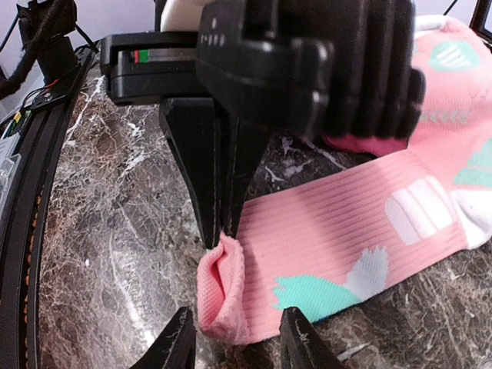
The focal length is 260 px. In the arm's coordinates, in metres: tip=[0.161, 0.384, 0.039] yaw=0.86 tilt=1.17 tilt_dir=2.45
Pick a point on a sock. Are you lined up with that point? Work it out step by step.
Sock: at (324, 244)
Spot straight below the gripper: (241, 327)
Offset right in the image ≈ 0.047 m
Offset up in the image ≈ 0.045 m
Image right, in the arm's axes = (cos(yaw), sin(yaw)) = (cos(0.86), sin(0.86)) = (0.652, 0.758)
Image up, in the arm's axes = (-sin(yaw), cos(yaw)) = (-0.758, 0.652)
Move = offset right × image right + offset up × image up = 0.047 × (0.652, 0.758) + 0.045 × (-0.758, 0.652) = (-0.003, 0.065) m
New position = tip + move = (0.161, 0.384) + (-0.003, 0.065) = (0.158, 0.449) m
Distance to move = √((-0.003)² + 0.065²) = 0.065 m
Lined up (within 0.02 m)? 0.065 ≥ 0.02, so no
